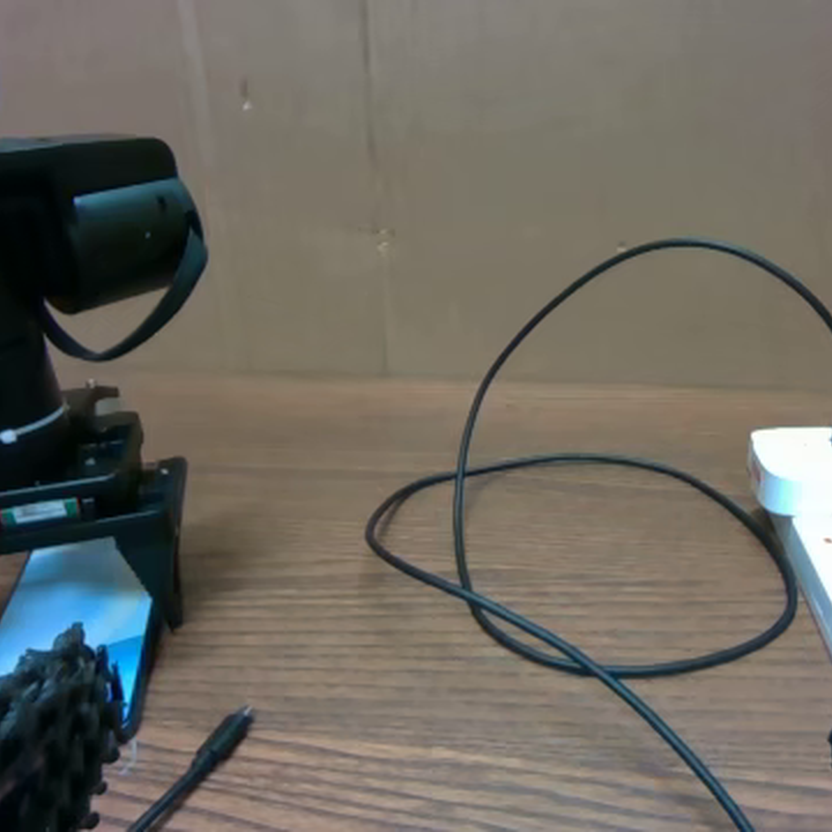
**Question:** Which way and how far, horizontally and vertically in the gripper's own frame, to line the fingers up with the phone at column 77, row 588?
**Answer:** It's 0.203 m to the left and 0.152 m down.

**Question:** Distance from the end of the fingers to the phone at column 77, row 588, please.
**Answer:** Something like 0.332 m.

